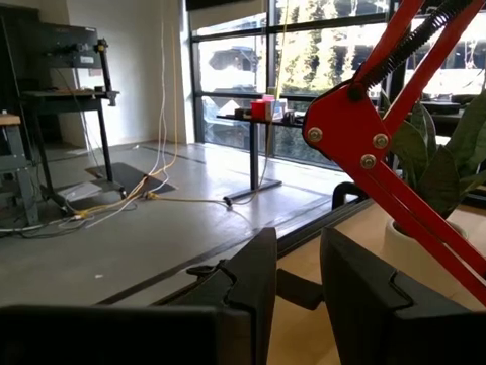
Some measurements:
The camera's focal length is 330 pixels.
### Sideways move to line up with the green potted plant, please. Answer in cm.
Right 17.4 centimeters.

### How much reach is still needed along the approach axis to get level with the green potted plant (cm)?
23.5 centimeters.

